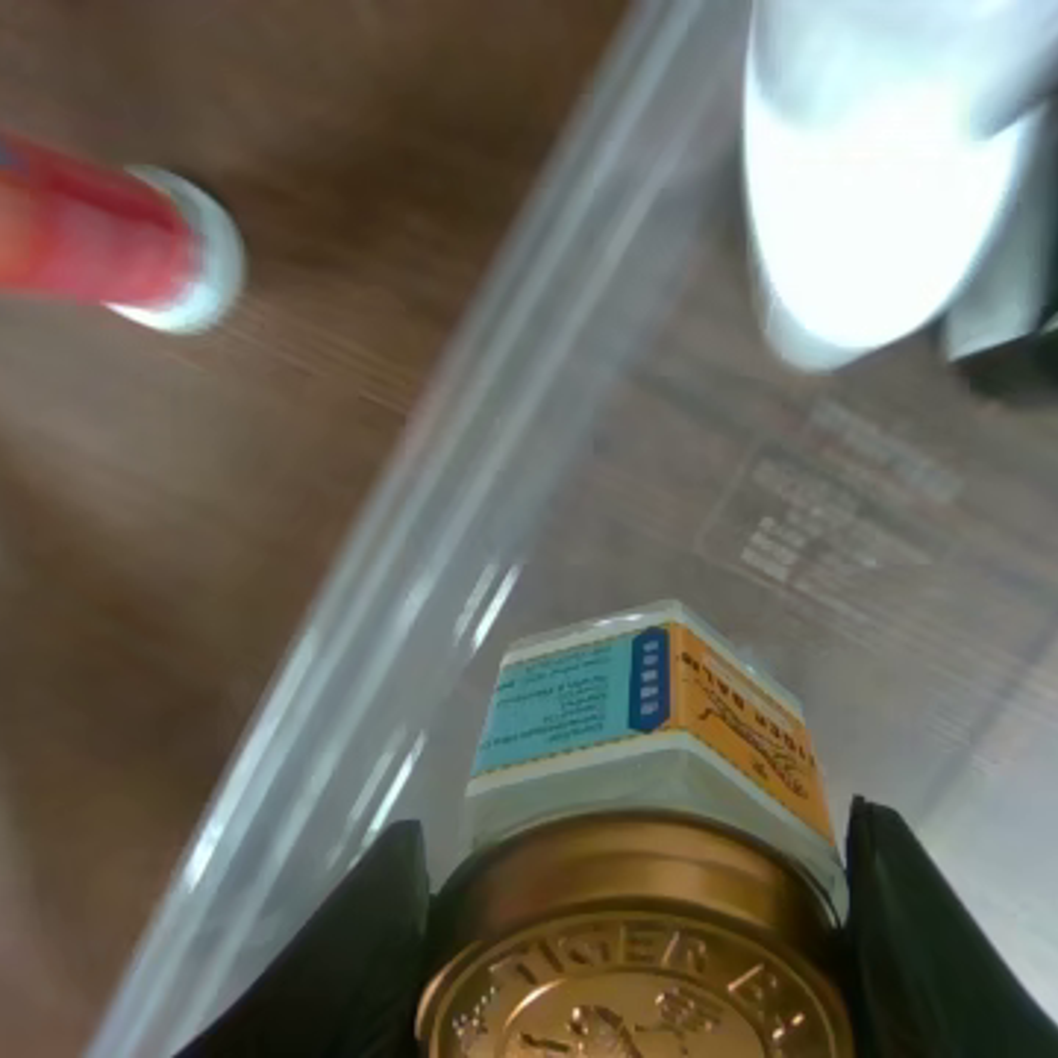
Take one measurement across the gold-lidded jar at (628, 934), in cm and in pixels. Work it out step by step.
Actual size ≈ 3.3 cm
Edge pixels: (436, 934), (833, 934)
Apparent size = 833 - 436 = 397 px
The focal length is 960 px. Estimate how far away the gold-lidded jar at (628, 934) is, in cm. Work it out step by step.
Distance from the camera = focal length * actual size / apparent size = 960 * 3.3 / 397 = 8.0 cm
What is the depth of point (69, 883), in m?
0.25
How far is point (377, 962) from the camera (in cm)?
7.3
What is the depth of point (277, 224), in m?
0.22
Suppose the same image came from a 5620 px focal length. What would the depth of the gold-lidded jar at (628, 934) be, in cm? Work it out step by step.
Distance from the camera = focal length * actual size / apparent size = 5620 * 3.3 / 397 = 46.7 cm
